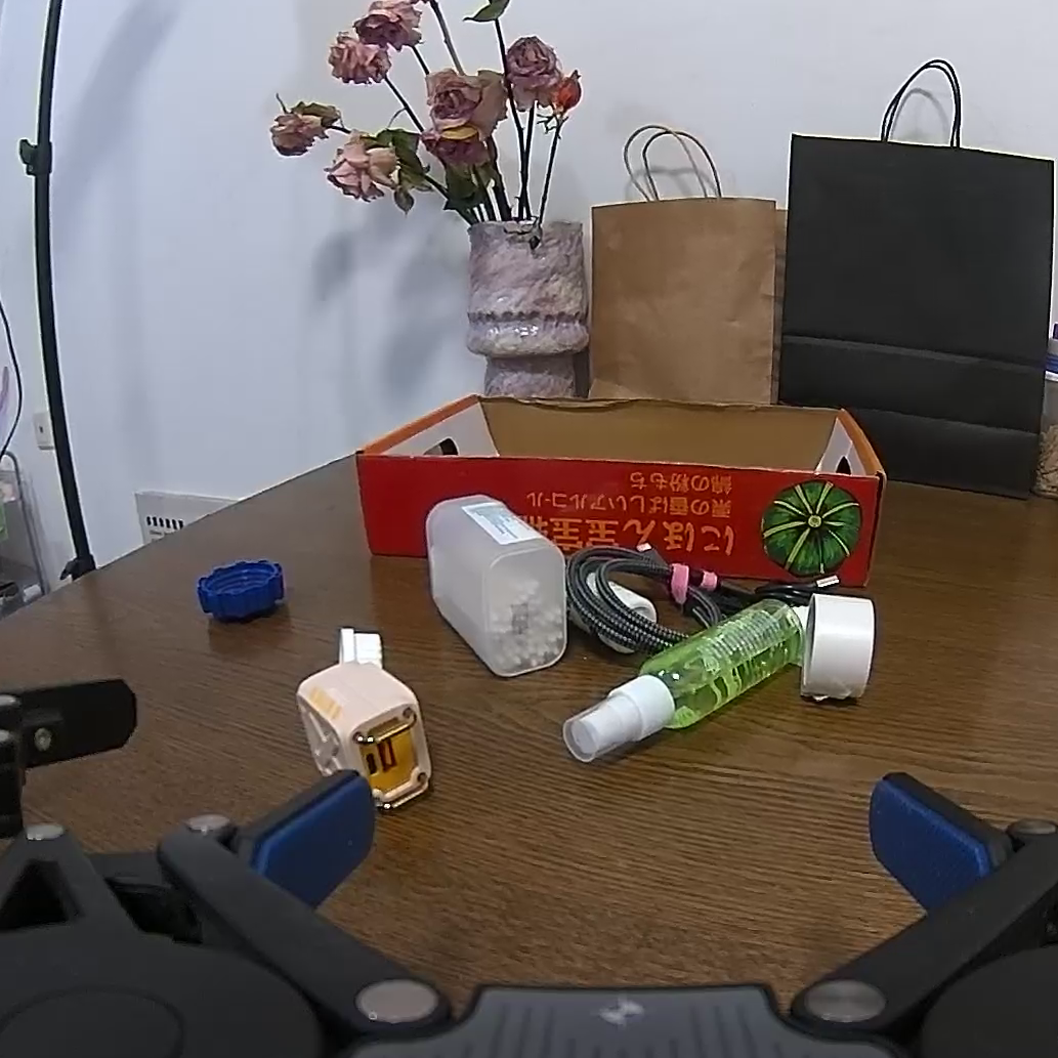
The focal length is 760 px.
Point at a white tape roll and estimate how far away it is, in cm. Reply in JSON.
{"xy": [836, 624], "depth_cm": 31.9}
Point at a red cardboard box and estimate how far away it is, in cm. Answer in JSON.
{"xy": [733, 490], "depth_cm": 44.4}
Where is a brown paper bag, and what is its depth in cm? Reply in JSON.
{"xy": [682, 313], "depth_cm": 76.3}
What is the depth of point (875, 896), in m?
0.230
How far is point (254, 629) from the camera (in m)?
0.402
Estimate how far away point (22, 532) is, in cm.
147.7
